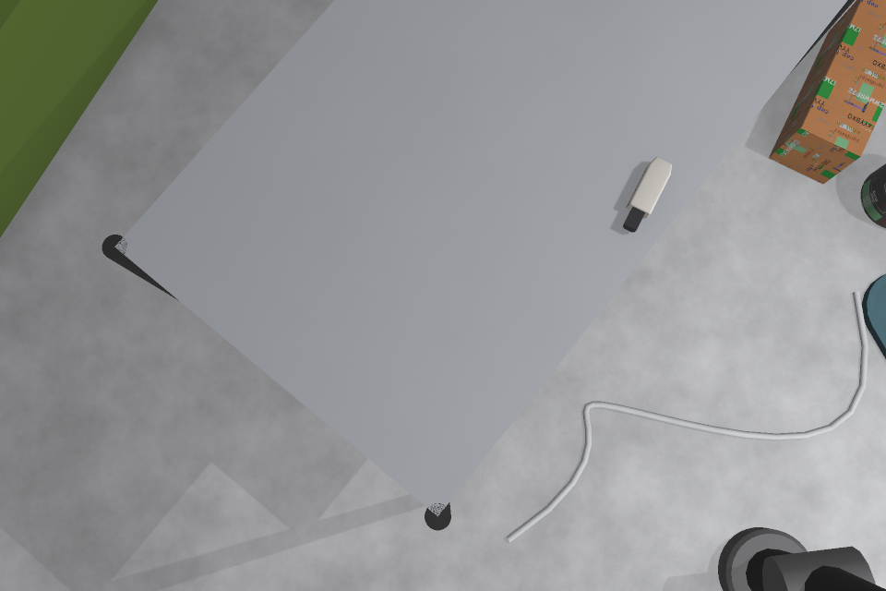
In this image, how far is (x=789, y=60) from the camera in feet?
1.89

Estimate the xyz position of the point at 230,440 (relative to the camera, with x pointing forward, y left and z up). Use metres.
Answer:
(0.953, 0.213, -0.145)

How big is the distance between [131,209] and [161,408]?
211mm

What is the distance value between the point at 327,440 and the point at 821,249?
54.3 centimetres

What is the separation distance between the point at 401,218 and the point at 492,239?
0.180ft

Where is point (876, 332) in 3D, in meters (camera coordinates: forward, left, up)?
(0.958, -0.436, -0.038)

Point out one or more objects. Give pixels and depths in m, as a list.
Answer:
- plug (647,193): 0.549 m

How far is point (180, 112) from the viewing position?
1013mm

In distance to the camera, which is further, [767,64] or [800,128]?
[800,128]

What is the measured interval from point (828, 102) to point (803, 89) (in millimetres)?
93

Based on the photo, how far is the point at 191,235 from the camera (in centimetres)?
55.7

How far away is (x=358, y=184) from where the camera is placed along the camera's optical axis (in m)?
0.56

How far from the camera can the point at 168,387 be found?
962 millimetres

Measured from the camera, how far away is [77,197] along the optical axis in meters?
1.00

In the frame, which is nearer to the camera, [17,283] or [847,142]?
[847,142]

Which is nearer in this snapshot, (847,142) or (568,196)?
(568,196)

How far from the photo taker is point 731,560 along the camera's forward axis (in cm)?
89.9

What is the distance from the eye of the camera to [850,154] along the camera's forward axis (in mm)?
912
